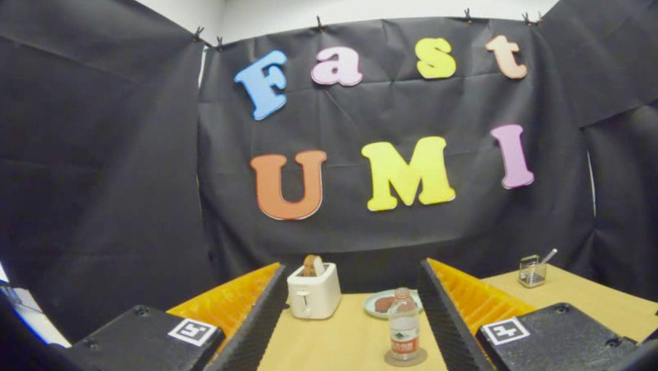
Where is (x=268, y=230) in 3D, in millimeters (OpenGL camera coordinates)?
(-246, -212, -1089)

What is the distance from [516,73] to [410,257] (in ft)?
3.64

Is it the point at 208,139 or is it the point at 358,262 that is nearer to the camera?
the point at 358,262

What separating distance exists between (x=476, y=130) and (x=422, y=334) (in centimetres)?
92.2

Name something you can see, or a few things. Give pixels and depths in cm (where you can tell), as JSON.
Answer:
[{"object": "round coaster", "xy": [405, 358], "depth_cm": 47.4}, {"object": "clear plastic bottle", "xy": [403, 325]}]

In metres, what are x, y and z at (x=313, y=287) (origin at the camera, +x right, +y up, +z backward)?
(-0.051, -0.344, -0.757)

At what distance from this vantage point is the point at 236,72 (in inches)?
47.95

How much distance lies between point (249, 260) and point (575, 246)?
1.51 m

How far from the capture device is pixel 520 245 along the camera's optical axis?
36.71 inches

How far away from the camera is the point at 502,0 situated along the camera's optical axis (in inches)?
49.67

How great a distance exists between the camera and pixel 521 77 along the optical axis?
0.99 m

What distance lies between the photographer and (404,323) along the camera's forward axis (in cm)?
46.6

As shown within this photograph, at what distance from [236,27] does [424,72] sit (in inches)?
63.77

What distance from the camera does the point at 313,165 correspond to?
3.585 feet

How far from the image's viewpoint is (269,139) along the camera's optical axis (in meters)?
1.14

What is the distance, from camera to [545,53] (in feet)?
3.15

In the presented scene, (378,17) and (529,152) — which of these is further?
(378,17)
